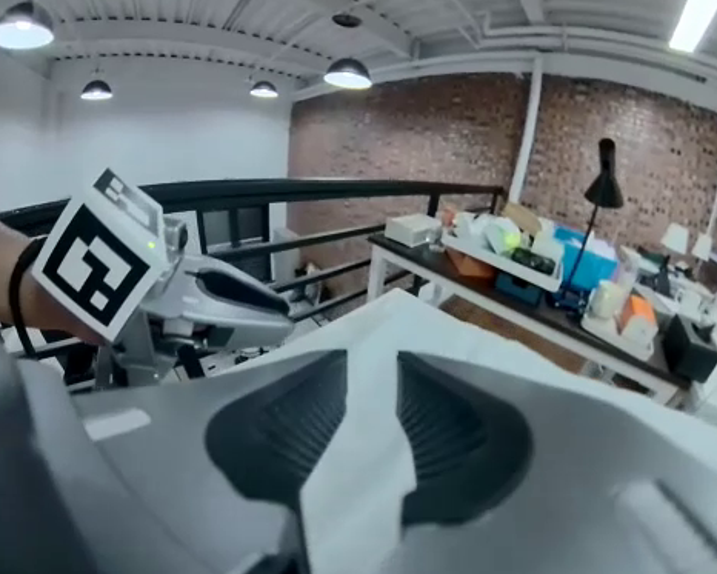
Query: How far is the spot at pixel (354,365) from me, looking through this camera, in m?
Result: 0.39m
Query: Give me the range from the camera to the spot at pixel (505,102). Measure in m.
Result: 1.80m
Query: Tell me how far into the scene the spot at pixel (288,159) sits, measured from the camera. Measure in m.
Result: 5.58m
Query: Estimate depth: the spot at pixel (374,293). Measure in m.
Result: 1.07m
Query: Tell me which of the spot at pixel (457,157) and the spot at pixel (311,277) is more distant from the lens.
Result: the spot at pixel (457,157)
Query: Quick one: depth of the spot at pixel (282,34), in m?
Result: 2.21m
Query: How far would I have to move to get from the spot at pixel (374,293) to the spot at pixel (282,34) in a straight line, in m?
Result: 4.25m
